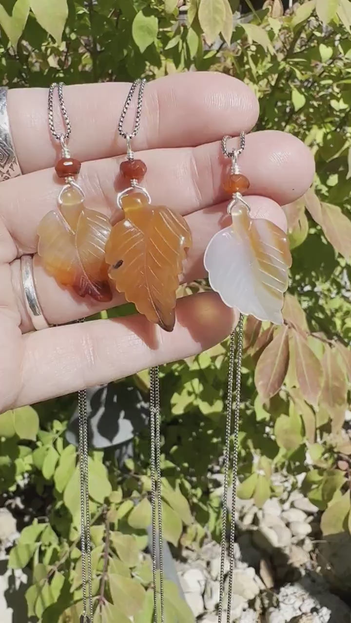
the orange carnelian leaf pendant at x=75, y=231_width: 18 millimeters
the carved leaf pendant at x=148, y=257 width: 18 millimeters
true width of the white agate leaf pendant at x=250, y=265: 19 millimeters
